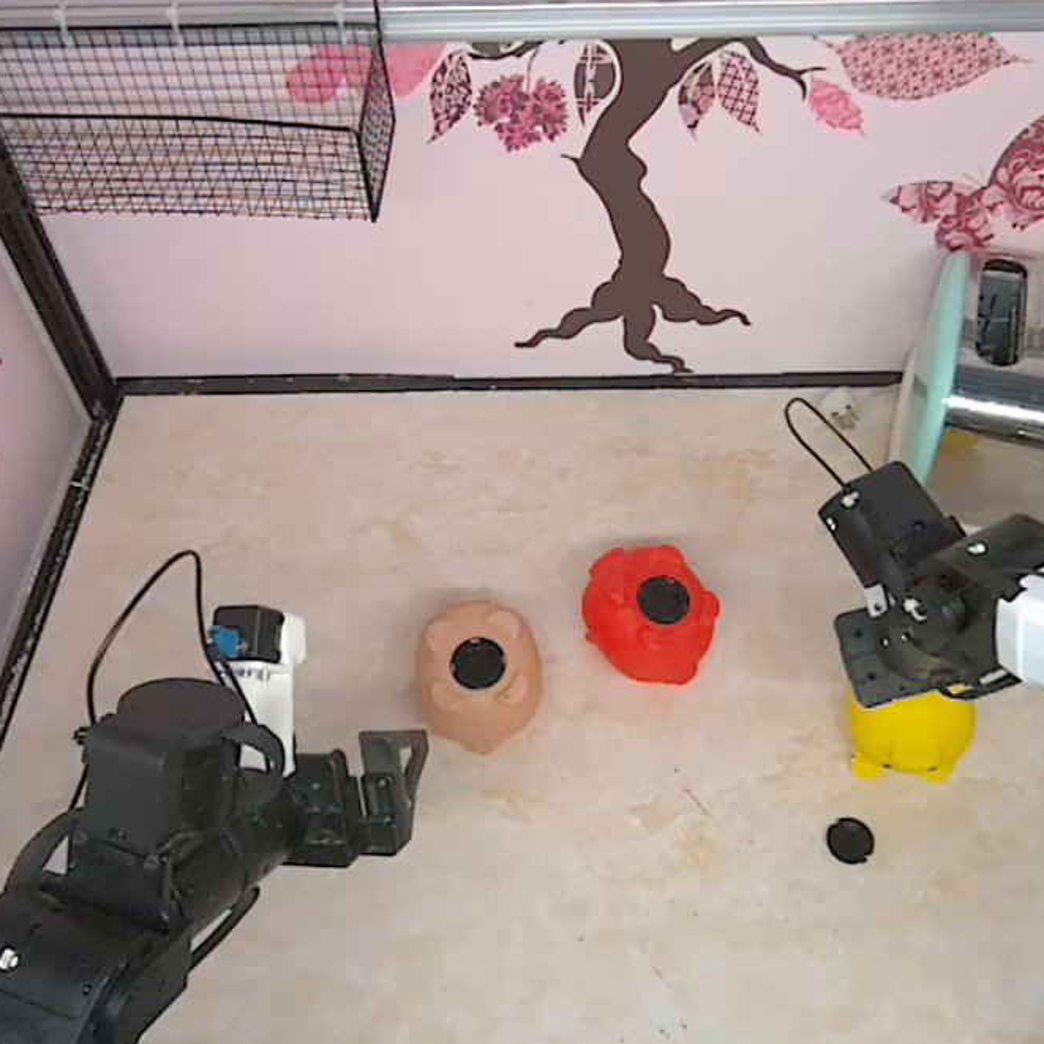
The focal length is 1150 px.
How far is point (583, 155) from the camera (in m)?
1.084
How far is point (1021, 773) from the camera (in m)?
0.955
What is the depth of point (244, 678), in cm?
61.9
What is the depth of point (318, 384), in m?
1.270
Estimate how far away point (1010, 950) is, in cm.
86.3
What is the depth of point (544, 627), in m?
1.041
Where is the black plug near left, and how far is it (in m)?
(477, 664), 0.911 m
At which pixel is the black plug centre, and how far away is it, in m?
(662, 600), 0.952 m
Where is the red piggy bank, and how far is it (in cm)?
(613, 623), 93.9 cm
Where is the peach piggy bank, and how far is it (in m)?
(468, 716), 0.911 m
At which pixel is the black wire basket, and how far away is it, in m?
(267, 89), 0.960 m
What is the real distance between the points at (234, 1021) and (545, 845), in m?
0.257
